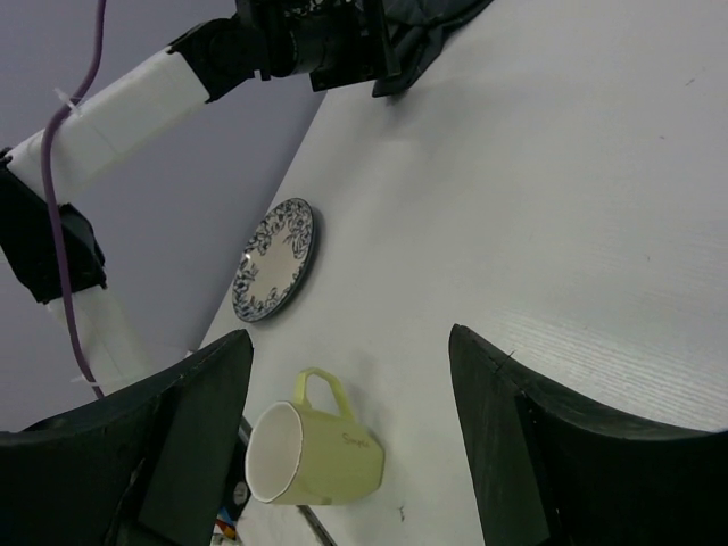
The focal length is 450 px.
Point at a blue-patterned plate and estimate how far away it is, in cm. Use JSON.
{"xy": [275, 259], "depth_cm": 72.9}
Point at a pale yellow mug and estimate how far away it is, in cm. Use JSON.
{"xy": [324, 451], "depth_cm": 37.2}
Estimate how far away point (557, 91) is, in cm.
44.6
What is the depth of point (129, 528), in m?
0.073
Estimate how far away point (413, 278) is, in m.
0.498
